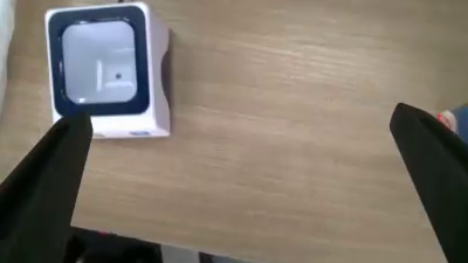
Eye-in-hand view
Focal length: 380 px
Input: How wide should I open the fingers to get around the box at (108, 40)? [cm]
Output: 10.3
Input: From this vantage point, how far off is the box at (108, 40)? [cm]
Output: 30.7
